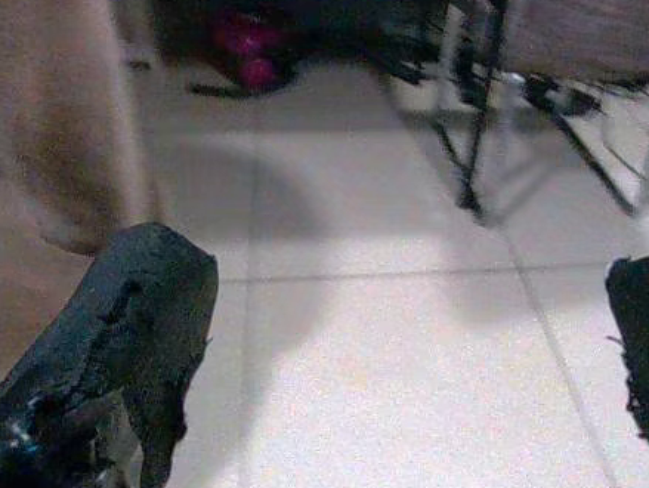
1. delta depth the spot at pixel (448, 398) vs the spot at pixel (15, 195)?
A. 4 cm
B. 33 cm
C. 8 cm
D. 16 cm
D
